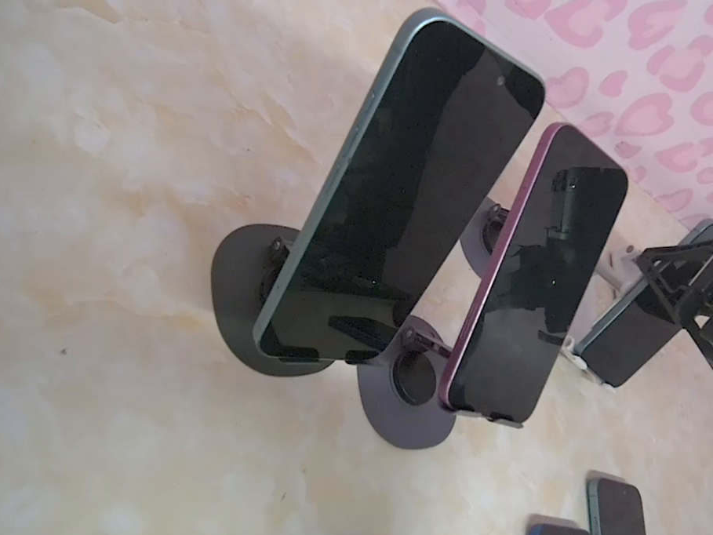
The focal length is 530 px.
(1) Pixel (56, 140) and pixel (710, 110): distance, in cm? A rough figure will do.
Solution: 70 cm
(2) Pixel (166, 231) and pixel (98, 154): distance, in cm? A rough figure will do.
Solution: 4 cm
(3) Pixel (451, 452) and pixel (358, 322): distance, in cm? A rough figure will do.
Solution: 14 cm
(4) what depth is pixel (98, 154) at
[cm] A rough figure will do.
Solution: 27 cm
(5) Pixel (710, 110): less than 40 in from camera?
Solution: yes
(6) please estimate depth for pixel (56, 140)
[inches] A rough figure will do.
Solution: 10 in
